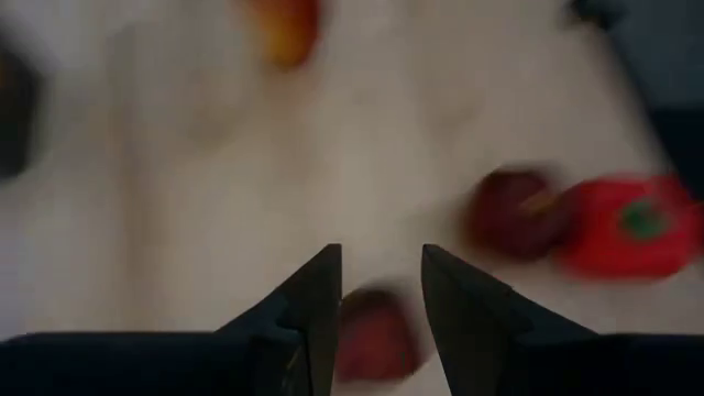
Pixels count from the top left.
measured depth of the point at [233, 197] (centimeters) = 28
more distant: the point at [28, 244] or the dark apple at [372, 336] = point at [28, 244]
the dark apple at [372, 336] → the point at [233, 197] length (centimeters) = 15
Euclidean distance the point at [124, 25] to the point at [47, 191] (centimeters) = 16
